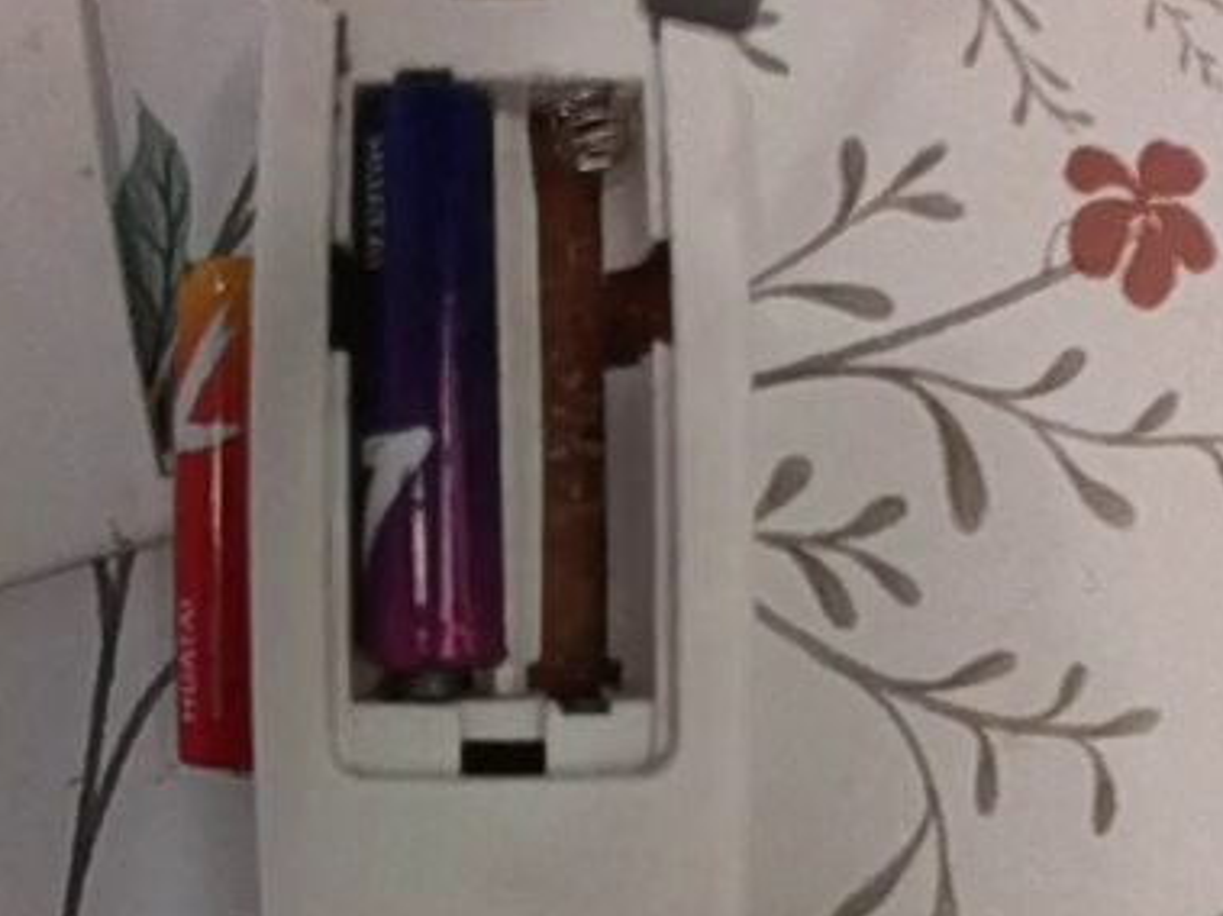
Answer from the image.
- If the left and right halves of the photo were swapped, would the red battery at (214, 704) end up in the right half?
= yes
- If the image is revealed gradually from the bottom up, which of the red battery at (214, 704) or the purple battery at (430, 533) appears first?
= the red battery
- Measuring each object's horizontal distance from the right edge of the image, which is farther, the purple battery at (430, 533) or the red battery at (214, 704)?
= the red battery
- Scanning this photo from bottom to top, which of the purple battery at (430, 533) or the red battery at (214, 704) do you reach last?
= the purple battery
